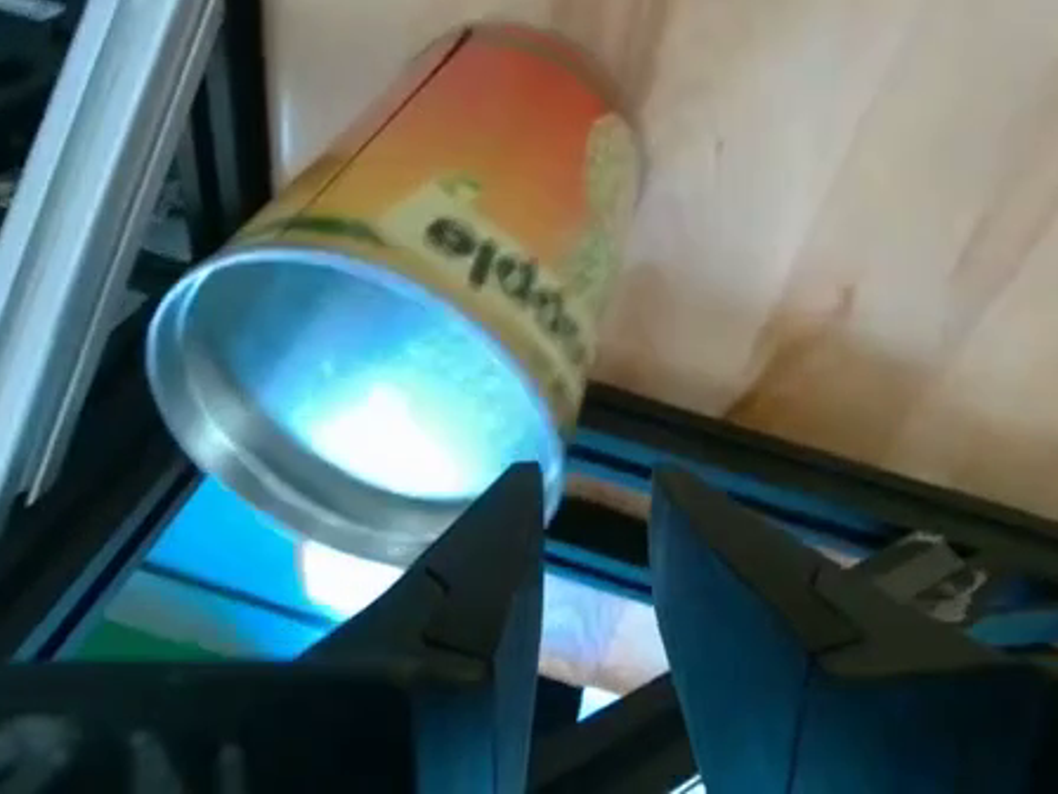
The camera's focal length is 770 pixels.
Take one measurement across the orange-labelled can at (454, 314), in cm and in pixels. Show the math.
Real size ≈ 11.2 cm
Edge pixels: (251, 505), (639, 142)
Apparent size = √((639 - 251)² + (505 - 142)²) = 531 px
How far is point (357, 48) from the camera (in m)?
0.18
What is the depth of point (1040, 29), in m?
0.15
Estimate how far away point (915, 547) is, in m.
0.21
